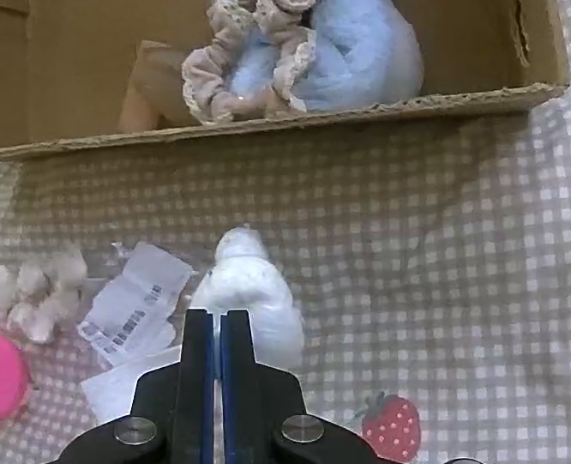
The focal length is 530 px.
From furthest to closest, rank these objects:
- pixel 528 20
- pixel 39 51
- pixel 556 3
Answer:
pixel 39 51 > pixel 528 20 > pixel 556 3

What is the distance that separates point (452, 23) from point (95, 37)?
0.193 meters

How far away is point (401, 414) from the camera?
18.0cm

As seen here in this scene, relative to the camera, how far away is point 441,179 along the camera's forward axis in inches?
7.40

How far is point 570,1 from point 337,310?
6.58 inches

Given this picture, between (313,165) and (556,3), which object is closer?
(556,3)

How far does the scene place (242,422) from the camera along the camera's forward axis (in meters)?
0.085

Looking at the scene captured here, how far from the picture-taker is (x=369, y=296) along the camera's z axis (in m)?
0.195

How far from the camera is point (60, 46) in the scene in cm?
28.1

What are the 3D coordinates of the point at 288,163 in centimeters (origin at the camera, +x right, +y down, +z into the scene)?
(0.1, -2.7, 21.1)

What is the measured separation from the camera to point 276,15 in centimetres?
17.6

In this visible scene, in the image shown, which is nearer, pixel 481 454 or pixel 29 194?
pixel 481 454

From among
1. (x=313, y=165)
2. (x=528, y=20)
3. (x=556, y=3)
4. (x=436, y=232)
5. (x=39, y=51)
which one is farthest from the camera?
(x=39, y=51)

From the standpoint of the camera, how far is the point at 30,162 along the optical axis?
267 millimetres

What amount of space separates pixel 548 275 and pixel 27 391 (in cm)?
23.5

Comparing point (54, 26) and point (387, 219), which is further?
point (54, 26)

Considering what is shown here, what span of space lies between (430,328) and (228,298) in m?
0.086

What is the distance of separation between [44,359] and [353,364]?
0.154 metres

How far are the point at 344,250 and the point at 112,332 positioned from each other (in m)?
0.104

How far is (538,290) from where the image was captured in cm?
16.7

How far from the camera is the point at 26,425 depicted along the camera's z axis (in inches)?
8.88

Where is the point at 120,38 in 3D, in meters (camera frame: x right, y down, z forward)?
(-0.089, -0.106, 0.266)

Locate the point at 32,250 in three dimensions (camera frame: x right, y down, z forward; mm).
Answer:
(-130, 11, 250)
